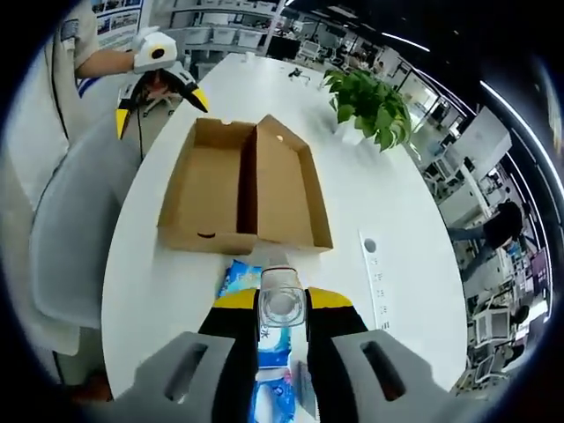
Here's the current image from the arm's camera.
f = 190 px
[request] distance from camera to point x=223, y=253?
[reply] It's 314 mm away.
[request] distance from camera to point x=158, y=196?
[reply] It's 337 mm away.
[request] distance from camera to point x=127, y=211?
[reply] It's 293 mm away.
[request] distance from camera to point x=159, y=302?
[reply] It's 235 mm away.
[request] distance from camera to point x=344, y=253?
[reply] It's 399 mm away.
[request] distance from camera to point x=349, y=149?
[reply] It's 657 mm away.
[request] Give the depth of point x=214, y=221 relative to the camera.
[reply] 349 mm, roughly.
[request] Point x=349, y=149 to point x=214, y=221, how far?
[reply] Roughly 558 mm.
